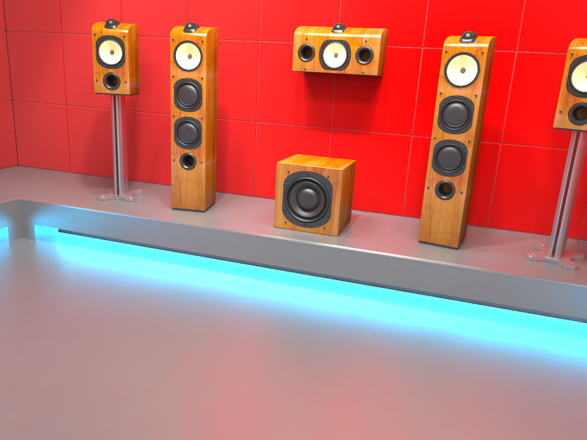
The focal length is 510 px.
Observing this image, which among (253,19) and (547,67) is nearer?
(547,67)

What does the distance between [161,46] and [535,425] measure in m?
3.02

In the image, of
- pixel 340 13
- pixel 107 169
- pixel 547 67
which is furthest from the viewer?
pixel 107 169

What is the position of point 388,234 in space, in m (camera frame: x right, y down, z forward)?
(0.52, 0.08, 2.78)

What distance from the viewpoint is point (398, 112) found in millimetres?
3028

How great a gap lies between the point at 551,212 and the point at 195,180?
6.73 feet

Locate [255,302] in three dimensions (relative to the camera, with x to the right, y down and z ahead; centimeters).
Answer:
(-18, 39, 244)

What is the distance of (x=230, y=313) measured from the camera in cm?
230

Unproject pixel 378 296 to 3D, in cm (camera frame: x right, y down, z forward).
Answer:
(43, 39, 258)

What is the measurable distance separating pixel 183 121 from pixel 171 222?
58cm

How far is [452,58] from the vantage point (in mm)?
2390

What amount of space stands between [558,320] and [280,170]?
61.1 inches

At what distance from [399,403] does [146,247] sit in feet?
6.26

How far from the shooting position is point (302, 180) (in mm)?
2675

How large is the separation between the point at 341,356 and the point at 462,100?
4.36ft

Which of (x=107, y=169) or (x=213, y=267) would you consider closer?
(x=213, y=267)

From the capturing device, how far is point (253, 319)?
2.26 meters

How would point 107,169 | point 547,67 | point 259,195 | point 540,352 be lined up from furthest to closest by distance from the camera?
point 107,169 > point 259,195 > point 547,67 > point 540,352

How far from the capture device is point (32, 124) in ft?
12.7

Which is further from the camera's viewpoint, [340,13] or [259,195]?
[259,195]

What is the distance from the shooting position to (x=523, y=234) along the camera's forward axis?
9.61 ft

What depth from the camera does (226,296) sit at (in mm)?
2480

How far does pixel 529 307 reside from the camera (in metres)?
2.30
